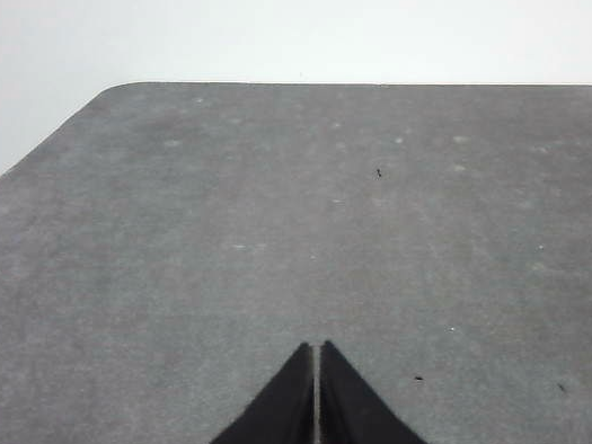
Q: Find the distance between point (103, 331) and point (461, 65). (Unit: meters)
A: 0.58m
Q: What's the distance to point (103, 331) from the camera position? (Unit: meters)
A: 0.30m
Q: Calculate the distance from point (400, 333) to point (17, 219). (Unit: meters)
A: 0.31m
